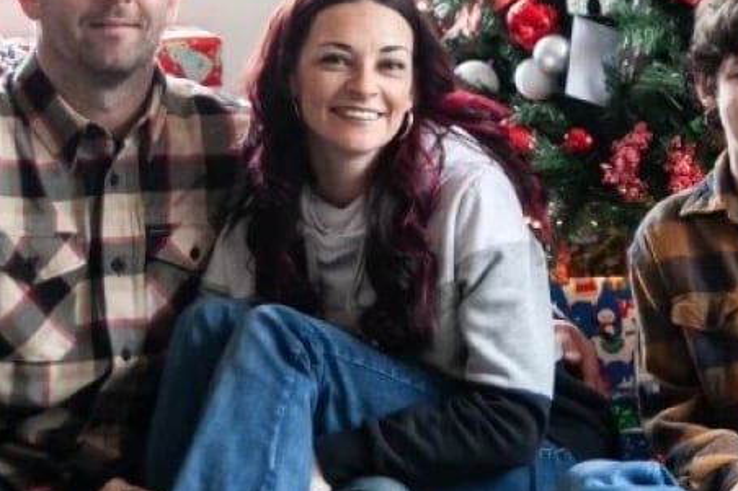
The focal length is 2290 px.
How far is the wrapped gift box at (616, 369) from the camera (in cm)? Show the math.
Opposite edges: (587, 276), (626, 459)
Actual span ≈ 26.9 cm
Span in pixels = √((626 − 587)² + (459 − 276)²) = 187 px
Distance from the camera = focal length × actual span ÷ span in pixels = 2290 × 26.9 ÷ 187 = 329.4 cm
